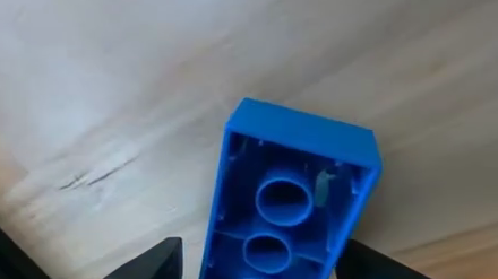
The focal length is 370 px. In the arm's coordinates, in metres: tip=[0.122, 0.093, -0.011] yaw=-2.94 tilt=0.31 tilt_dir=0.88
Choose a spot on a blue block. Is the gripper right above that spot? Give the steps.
Blue block: pixel (285, 241)
Where the gripper would land: (266, 257)
Error right in the image ≈ 0.007 m
Error up in the image ≈ 0.017 m
Image right, in the arm's axes = (cos(yaw), sin(yaw)) = (cos(-2.94), sin(-2.94)) = (-0.980, -0.200)
Image up, in the arm's axes = (-sin(yaw), cos(yaw)) = (0.200, -0.980)
Move = error right · image right + error up · image up = 0.007 · (-0.980, -0.200) + 0.017 · (0.200, -0.980) = (-0.003, -0.018) m
New position = tip + move = (0.122, 0.093) + (-0.003, -0.018) = (0.119, 0.075) m
Length of the move = √((-0.003)² + (-0.018)²) = 0.018 m
Lined up (within 0.02 m)? 0.018 < 0.02, so yes
